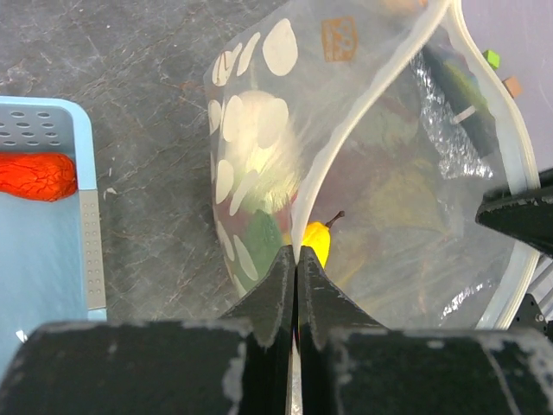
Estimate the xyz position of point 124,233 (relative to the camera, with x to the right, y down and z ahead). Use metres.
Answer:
(-0.133, 0.023, 0.339)

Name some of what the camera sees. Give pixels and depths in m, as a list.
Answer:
- carrot (3, 173): 0.289 m
- basket (90, 241): 0.252 m

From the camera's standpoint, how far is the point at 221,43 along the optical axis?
1.362 ft

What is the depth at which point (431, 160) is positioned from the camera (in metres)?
0.21

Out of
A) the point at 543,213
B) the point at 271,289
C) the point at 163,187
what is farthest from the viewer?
the point at 163,187

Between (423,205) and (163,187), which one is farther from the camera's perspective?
(163,187)

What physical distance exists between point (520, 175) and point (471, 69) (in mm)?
59

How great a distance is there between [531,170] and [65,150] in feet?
1.10

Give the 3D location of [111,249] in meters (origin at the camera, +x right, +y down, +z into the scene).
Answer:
(-0.143, 0.036, 0.333)

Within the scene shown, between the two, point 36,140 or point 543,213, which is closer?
point 543,213

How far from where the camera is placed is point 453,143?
0.646 ft

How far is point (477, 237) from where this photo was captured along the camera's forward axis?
212mm

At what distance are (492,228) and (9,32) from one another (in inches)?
16.29

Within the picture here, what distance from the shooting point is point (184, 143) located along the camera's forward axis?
376mm

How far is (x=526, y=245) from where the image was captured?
193 millimetres

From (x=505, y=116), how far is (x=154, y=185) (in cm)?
29.3

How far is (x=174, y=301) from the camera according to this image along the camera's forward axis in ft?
1.12

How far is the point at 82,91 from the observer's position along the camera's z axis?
1.155 ft
